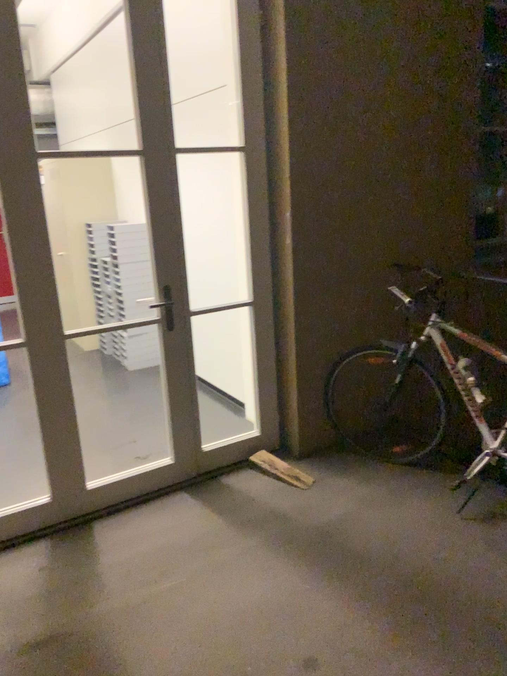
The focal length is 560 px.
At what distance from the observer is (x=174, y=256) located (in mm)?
2766

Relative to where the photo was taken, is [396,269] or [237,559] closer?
[237,559]

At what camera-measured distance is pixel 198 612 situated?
6.86 feet

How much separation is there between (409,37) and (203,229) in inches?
69.1

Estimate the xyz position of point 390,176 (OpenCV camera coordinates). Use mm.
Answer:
(776, -861, 3156)

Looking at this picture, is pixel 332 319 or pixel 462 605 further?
pixel 332 319

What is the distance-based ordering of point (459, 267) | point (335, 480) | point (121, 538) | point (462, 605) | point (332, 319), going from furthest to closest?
point (459, 267) → point (332, 319) → point (335, 480) → point (121, 538) → point (462, 605)

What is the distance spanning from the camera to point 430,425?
11.3 ft

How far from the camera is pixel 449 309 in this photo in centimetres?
352

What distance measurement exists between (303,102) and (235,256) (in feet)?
3.80

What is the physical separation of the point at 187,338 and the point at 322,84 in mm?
1430

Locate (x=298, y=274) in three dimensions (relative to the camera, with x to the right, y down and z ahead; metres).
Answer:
(0.24, -0.29, 2.97)

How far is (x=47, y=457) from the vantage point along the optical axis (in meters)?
2.62

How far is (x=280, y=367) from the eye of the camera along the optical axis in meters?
3.12

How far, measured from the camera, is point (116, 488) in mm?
2801

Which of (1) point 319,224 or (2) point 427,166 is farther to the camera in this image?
(2) point 427,166

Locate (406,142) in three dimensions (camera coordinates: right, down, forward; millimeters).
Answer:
(867, -1056, 3164)

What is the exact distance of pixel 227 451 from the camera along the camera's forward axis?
3.14m

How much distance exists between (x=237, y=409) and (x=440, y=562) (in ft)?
5.44

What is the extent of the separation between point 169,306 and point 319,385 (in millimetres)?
991

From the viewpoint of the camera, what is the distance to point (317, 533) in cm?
251

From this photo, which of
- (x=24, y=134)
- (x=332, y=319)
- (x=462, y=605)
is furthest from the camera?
(x=332, y=319)

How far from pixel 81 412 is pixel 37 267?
4.98 feet
